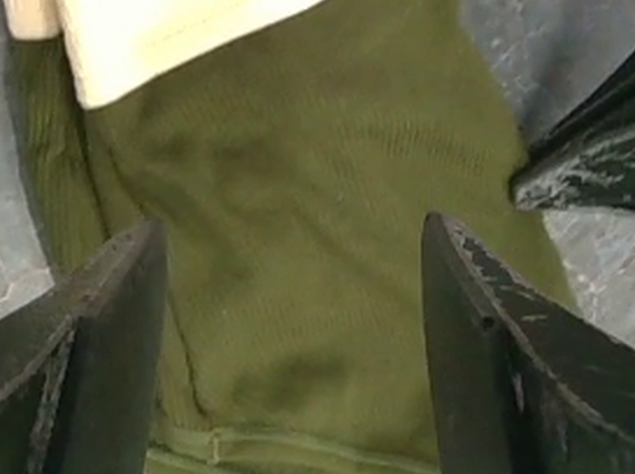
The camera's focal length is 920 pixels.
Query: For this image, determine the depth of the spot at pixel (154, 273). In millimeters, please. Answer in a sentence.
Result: The depth of the spot at pixel (154, 273) is 138 mm.
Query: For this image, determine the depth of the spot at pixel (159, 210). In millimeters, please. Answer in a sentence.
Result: The depth of the spot at pixel (159, 210) is 237 mm.
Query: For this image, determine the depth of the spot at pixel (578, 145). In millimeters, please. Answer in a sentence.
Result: The depth of the spot at pixel (578, 145) is 276 mm.
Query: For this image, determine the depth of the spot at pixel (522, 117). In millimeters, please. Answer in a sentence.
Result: The depth of the spot at pixel (522, 117) is 309 mm.
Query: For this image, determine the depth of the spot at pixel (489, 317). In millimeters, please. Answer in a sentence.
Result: The depth of the spot at pixel (489, 317) is 102 mm.
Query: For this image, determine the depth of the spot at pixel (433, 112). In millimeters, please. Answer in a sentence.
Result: The depth of the spot at pixel (433, 112) is 267 mm.
